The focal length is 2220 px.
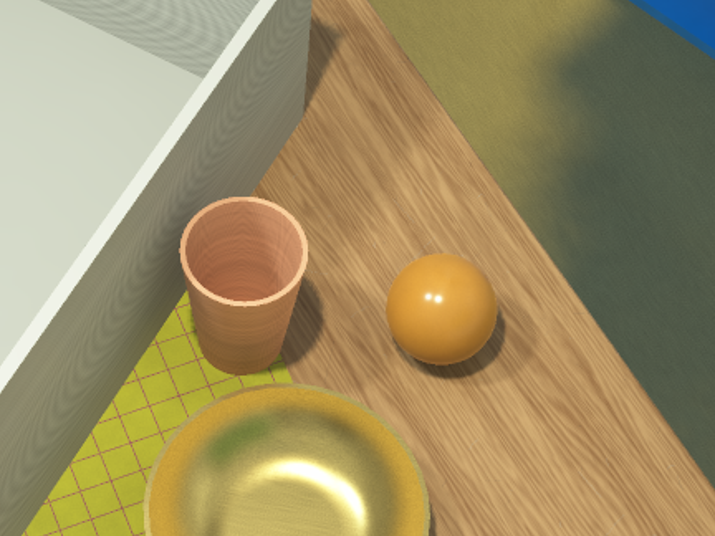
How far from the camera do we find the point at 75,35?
1.392 m

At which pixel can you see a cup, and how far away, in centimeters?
(242, 268), 127.3 centimeters

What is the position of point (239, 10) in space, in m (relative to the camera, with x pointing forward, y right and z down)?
(1.304, -0.069, -0.151)

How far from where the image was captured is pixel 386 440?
123.0 centimetres

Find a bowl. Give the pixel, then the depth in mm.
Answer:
[287, 513], 1233 mm

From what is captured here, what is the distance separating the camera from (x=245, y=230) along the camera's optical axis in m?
1.245

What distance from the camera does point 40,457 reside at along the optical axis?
1.186 metres

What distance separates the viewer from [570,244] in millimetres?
2229

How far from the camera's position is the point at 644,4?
2.377m

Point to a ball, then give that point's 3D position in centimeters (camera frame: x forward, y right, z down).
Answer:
[441, 308], at (124.3, 4.7, 2.3)

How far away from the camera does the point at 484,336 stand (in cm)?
126.0

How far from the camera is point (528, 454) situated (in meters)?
1.267

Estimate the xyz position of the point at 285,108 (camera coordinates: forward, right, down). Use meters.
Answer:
(1.327, -0.043, -0.095)

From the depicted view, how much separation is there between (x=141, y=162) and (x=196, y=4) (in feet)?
0.337
